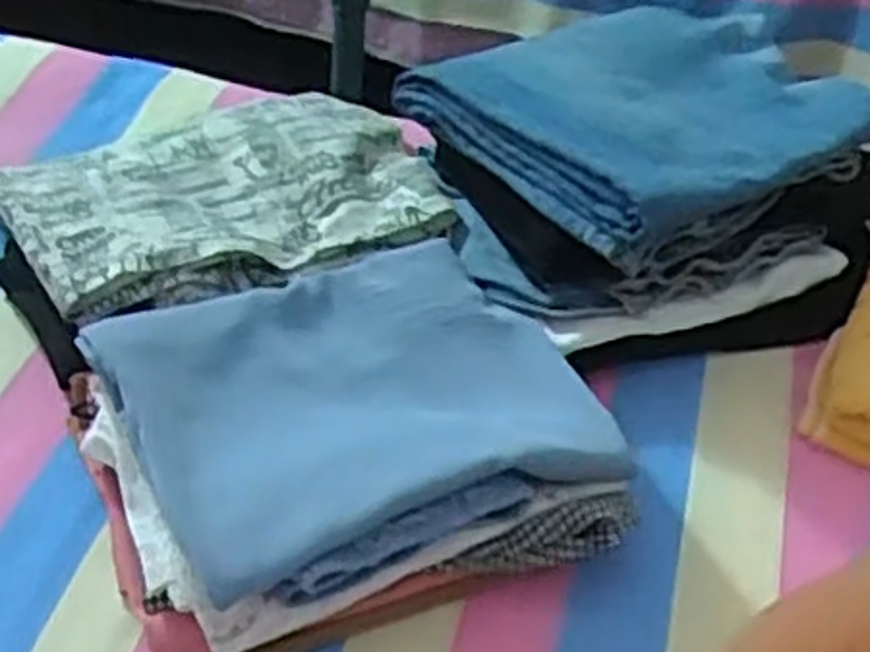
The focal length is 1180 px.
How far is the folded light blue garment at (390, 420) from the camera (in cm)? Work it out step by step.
Endpoints: (142, 473), (555, 344)
Real span ≈ 25.2 cm
Apparent span = √((555 - 142)² + (473 - 344)²) = 433 px
Depth = focal length · real span / apparent span = 1180 · 25.2 / 433 = 68.7 cm
